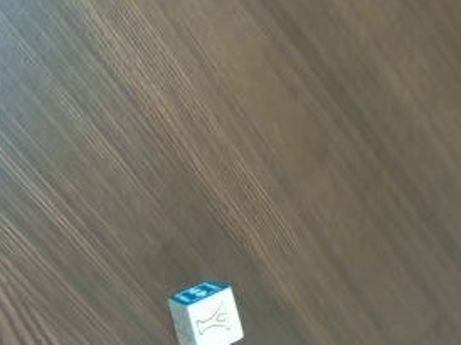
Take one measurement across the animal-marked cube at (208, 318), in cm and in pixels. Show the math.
Real size ≈ 3.6 cm
Edges: (176, 327), (236, 311)
Size in the image = √((236 − 176)² + (327 − 311)²) = 62 px
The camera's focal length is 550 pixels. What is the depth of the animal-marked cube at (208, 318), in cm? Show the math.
Depth = focal length × real size / size in the image = 550 × 3.6 / 62 = 31.9 cm
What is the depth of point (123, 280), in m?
0.316
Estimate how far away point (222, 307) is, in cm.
31.0
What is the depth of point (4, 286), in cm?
28.6
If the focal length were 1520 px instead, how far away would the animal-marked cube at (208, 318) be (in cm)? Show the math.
Depth = focal length × real size / size in the image = 1520 × 3.6 / 62 = 88.3 cm
